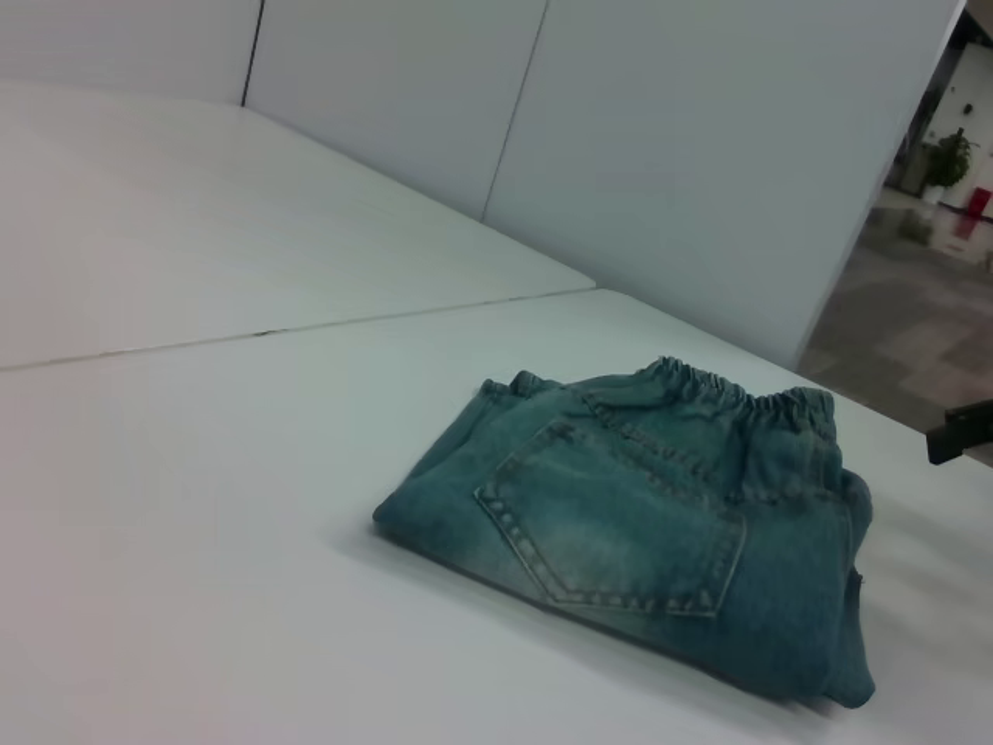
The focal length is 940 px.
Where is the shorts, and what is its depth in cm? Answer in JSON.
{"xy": [652, 530], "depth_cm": 46.4}
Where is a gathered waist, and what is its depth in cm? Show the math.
Location: (730, 404)
Edges: (649, 367), (832, 416)
Size in the image = sqrt((832 - 649)**2 + (416 - 367)**2) = 189 px
True size ~ 11.4 cm
Depth = focal length * true size / size in the image = 940 * 11.4 / 189 = 56.7 cm
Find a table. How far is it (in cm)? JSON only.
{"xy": [204, 514], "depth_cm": 41.5}
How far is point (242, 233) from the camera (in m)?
0.790
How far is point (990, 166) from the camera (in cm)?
579.8
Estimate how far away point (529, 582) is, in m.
0.432
